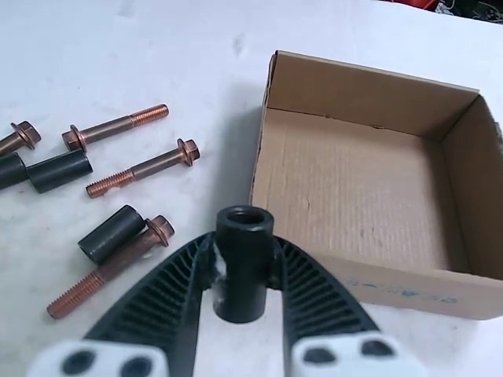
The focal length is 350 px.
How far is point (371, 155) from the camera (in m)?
0.262
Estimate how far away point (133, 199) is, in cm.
22.5
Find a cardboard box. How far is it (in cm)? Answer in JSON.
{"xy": [369, 82], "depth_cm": 24.5}
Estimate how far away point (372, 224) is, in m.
0.232
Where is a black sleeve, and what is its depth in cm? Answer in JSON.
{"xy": [244, 266], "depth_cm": 11.7}
